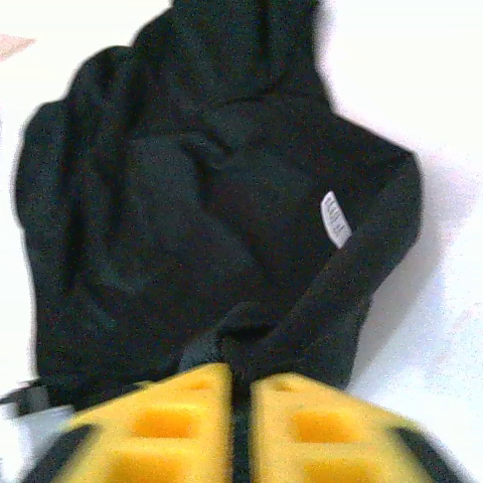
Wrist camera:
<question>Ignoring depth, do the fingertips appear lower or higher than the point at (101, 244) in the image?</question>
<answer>Lower.</answer>
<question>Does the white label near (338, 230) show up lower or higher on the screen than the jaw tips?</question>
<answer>Higher.</answer>
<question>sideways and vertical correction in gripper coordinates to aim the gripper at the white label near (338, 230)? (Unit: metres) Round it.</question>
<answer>Right by 0.08 m, down by 0.07 m.</answer>
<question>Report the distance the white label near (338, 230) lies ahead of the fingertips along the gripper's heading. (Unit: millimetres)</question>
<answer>About 225 mm.</answer>
